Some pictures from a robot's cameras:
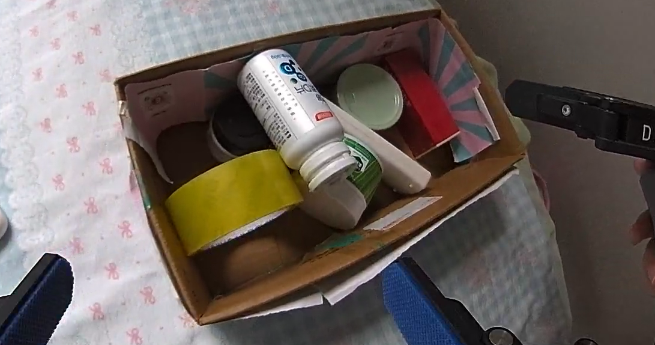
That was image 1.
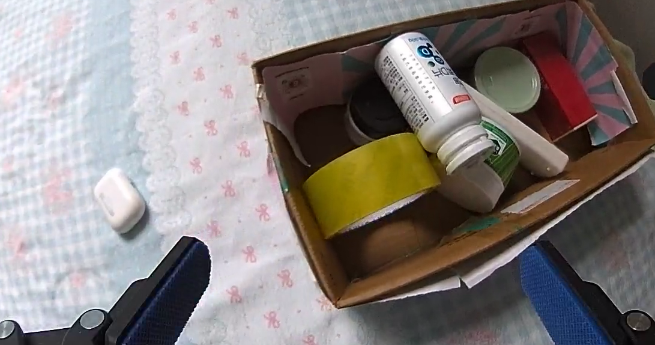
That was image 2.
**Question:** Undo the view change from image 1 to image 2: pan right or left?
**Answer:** right

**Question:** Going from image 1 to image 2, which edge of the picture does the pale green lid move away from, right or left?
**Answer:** left

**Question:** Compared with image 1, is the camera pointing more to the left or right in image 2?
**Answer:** left

